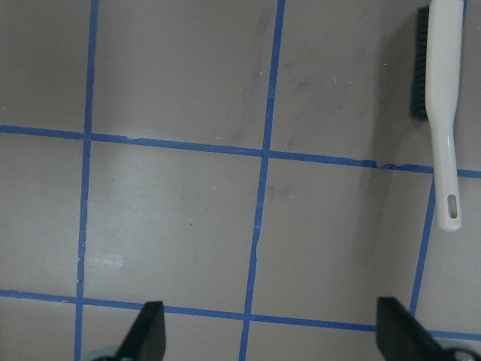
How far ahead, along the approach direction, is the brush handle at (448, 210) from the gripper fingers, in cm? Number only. 24.2
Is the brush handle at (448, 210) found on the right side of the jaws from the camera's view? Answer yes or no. Yes.
